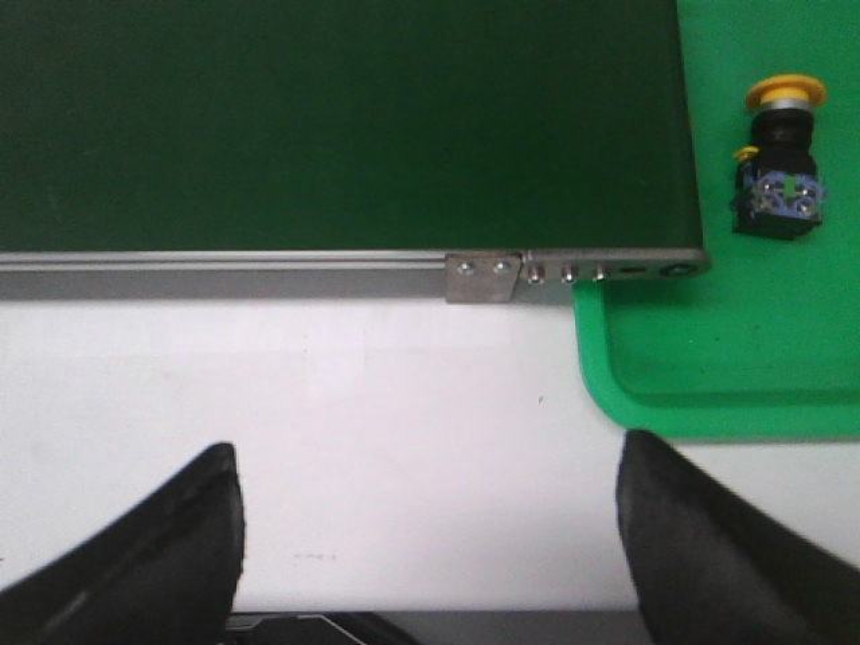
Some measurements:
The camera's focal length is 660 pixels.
left or right the green tray @ (x=745, y=350)	right
